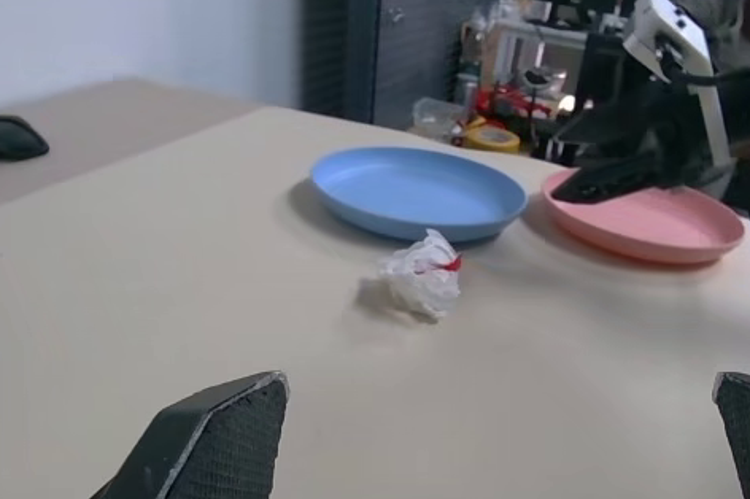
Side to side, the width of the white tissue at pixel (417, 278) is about 5.0 centimeters.
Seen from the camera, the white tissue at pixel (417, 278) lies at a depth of 39.7 centimeters.
